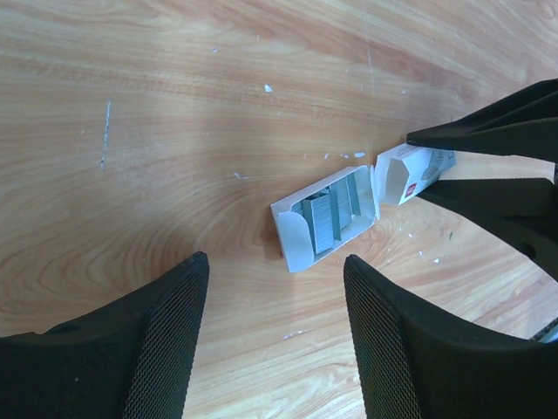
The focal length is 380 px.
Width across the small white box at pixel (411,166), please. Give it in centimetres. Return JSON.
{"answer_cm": 3.1}
